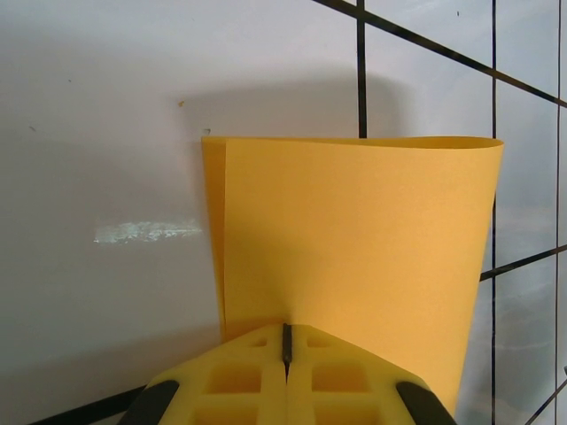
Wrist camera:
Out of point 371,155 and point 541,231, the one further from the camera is point 541,231.
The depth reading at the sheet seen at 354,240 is 9.5cm.
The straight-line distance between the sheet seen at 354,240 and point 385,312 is 2.8cm.
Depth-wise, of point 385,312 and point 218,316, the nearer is point 218,316.
